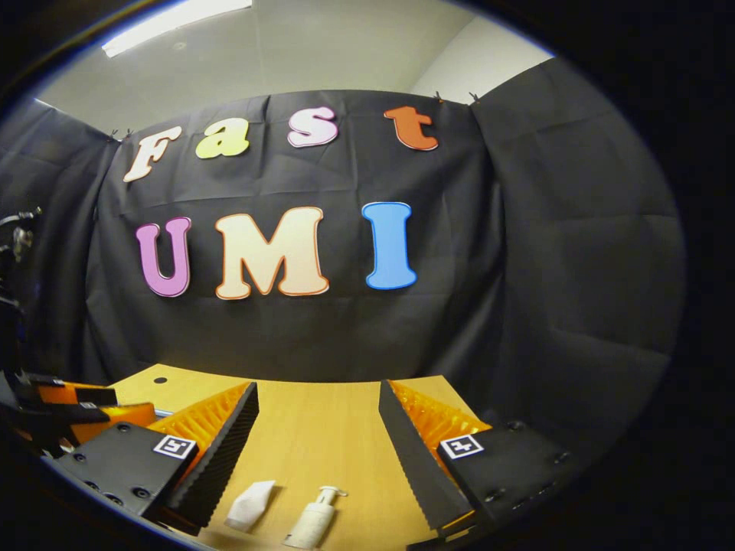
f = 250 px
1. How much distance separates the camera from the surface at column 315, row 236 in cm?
Approximately 82.4 cm
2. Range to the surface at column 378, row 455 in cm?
Approximately 41.3 cm
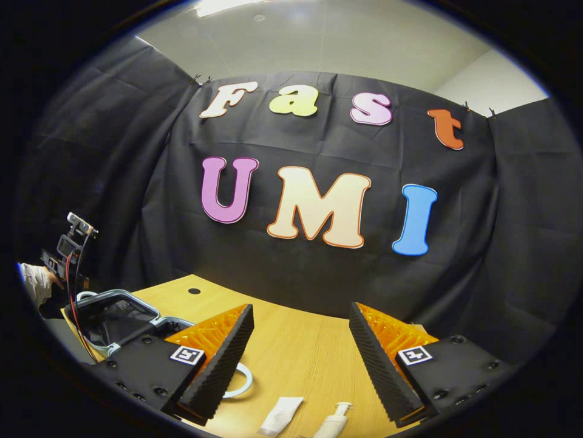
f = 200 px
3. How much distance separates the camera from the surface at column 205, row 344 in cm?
Approximately 8.0 cm
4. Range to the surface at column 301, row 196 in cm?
Approximately 81.3 cm
